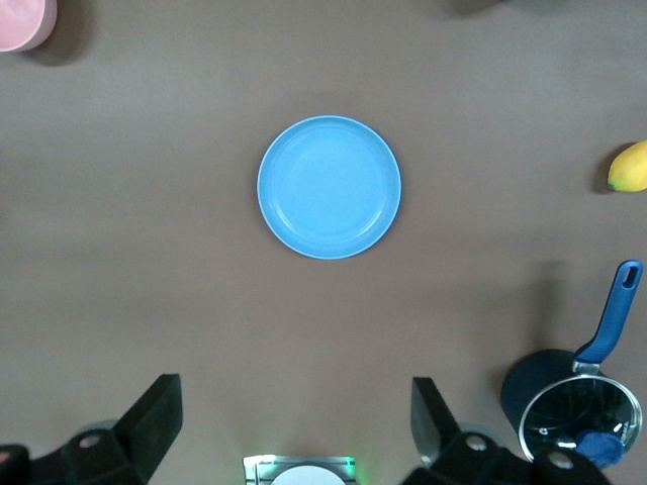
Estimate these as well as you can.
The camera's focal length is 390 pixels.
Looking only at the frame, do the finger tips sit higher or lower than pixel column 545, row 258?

lower

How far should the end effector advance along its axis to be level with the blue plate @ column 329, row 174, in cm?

approximately 40.0 centimeters

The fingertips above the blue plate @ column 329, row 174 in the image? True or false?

false

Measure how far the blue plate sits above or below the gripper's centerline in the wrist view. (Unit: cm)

up 11.2 centimeters

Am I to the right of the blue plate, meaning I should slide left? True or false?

false

